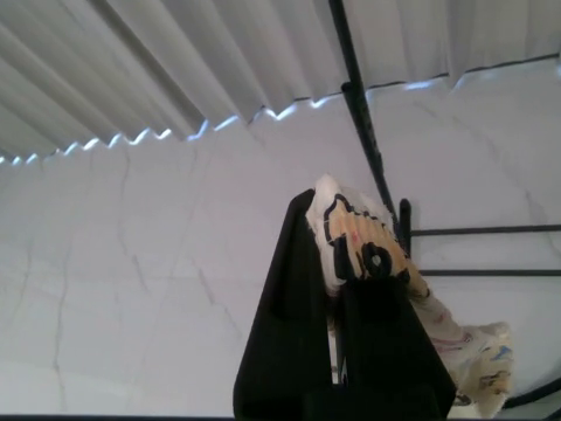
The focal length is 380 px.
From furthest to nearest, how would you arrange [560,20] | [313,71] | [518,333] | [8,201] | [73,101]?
[8,201] → [73,101] → [313,71] → [560,20] → [518,333]

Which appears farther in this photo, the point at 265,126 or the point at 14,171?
the point at 14,171

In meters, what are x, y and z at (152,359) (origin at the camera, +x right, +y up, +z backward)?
(-0.490, -0.573, -1.449)

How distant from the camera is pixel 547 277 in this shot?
107.4 cm

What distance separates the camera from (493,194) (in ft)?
4.143

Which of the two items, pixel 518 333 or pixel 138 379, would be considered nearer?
pixel 518 333

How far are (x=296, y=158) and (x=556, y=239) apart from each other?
100.8 cm

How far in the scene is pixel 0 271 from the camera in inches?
83.19

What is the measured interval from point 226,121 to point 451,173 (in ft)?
3.822

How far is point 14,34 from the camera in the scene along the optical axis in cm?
169.7

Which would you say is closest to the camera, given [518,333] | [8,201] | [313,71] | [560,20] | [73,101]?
[518,333]

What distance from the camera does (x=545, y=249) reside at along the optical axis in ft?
3.654

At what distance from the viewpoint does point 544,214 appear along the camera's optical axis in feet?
3.828

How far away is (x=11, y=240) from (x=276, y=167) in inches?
66.74

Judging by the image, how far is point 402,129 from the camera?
5.074 feet

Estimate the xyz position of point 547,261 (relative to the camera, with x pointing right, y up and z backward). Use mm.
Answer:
(791, -151, -1095)

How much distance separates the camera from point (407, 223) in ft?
4.275

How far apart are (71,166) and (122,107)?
62.7 centimetres

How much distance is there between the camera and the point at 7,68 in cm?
189.2

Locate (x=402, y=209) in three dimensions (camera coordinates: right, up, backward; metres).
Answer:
(0.428, 0.000, -1.315)

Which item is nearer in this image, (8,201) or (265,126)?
(265,126)

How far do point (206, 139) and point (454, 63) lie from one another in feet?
3.991

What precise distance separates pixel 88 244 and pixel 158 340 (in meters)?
0.761
